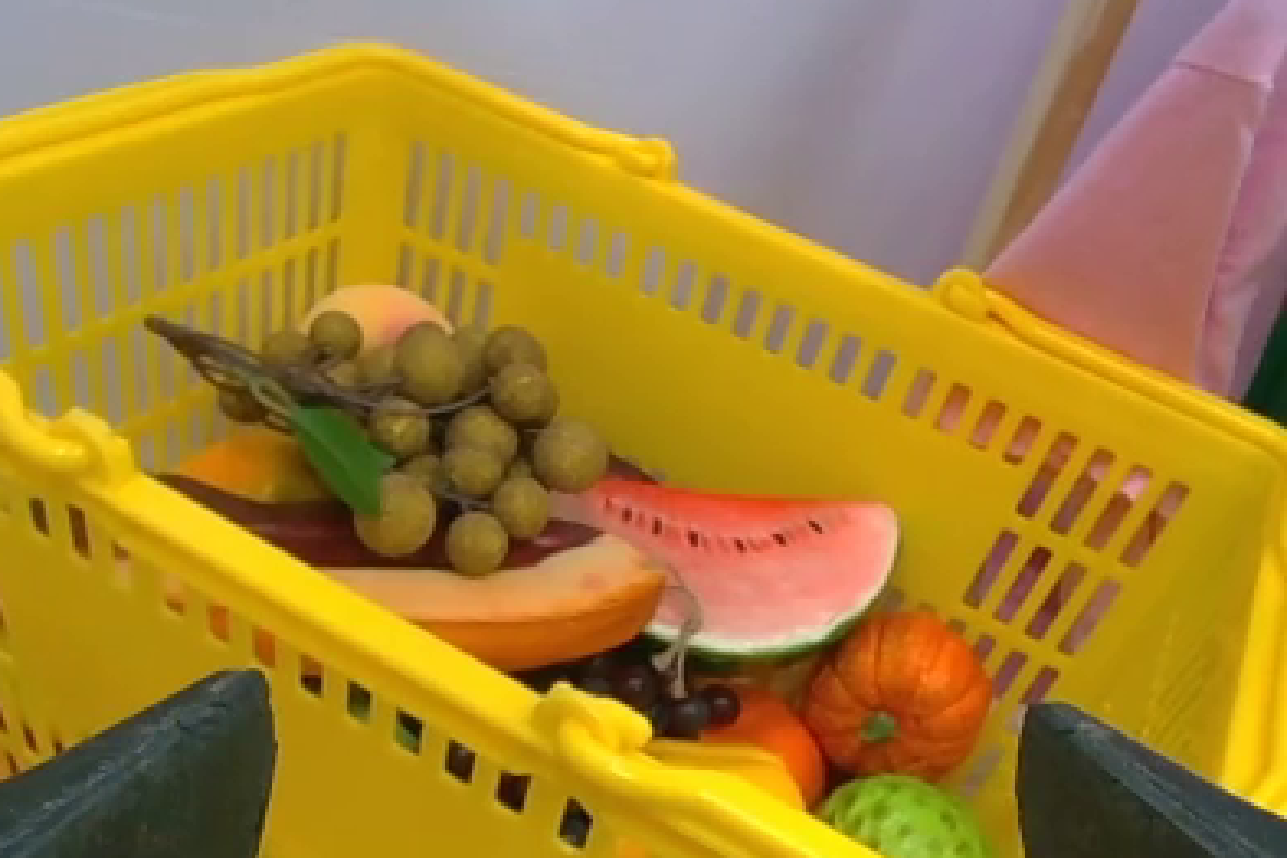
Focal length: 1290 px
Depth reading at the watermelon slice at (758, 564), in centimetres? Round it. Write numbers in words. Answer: Fifty-two centimetres
